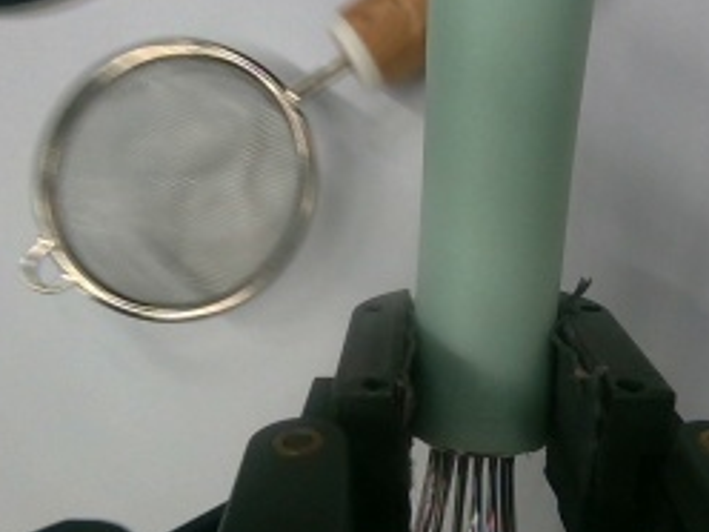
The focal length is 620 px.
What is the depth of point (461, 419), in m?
0.09
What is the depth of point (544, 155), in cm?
8.2
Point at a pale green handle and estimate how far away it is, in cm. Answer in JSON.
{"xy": [510, 30], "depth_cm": 7.7}
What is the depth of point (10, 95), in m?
0.20
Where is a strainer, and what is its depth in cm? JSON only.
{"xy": [175, 187], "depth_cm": 18.3}
